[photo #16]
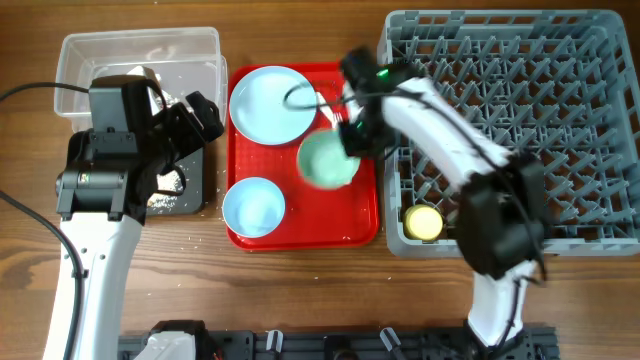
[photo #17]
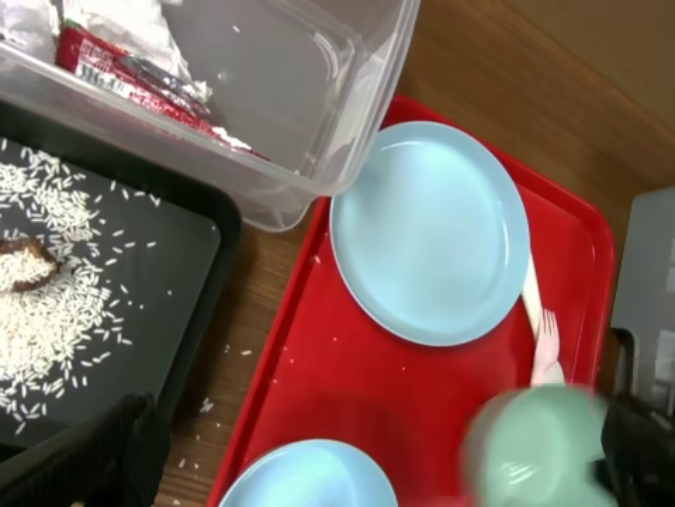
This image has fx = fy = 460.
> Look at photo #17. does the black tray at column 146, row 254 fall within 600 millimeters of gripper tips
yes
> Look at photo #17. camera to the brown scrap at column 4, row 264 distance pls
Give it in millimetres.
248
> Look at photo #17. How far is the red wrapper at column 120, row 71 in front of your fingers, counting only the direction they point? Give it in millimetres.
222
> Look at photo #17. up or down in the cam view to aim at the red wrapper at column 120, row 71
up
